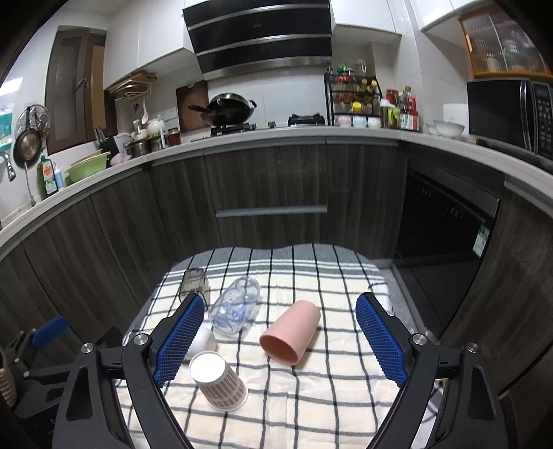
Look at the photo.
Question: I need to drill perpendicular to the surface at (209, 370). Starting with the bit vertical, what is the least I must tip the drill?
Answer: 5 deg

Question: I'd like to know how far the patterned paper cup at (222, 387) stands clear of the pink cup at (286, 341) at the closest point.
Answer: 8 cm

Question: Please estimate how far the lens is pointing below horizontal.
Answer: 25 deg

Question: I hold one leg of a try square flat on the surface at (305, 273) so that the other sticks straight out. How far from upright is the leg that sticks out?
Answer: 0 deg

